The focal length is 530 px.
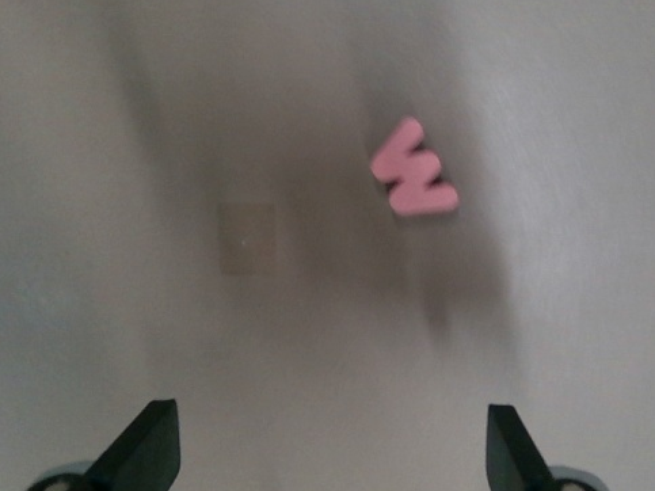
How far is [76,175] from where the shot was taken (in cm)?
22.2

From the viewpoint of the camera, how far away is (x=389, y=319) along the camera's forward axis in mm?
213

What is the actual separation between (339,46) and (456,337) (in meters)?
0.122

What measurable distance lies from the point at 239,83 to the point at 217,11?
0.028 meters

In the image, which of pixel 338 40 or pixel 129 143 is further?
pixel 129 143

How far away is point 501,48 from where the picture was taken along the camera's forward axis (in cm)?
18.4

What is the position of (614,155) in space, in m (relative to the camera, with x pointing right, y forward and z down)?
(0.107, 0.185, -0.034)

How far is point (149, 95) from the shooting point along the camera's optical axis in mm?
210

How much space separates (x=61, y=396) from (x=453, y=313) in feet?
0.579

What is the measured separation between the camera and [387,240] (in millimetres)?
206

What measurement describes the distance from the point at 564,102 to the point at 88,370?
226 mm

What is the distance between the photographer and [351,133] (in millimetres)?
200

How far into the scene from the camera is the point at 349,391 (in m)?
0.222

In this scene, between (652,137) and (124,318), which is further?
(124,318)

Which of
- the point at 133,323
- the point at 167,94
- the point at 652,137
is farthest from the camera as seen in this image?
the point at 133,323

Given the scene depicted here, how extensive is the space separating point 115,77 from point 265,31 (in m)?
0.063

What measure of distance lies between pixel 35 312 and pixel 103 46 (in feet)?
0.384

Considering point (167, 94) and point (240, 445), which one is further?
point (240, 445)

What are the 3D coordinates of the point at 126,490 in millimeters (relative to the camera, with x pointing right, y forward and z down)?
(-45, 124, 55)

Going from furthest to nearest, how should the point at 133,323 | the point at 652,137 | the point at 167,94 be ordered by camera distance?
the point at 133,323 → the point at 167,94 → the point at 652,137

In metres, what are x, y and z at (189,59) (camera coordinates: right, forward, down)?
(-0.053, 0.205, -0.072)

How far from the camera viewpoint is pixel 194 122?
21.0cm

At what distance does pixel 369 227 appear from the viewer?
0.206 m
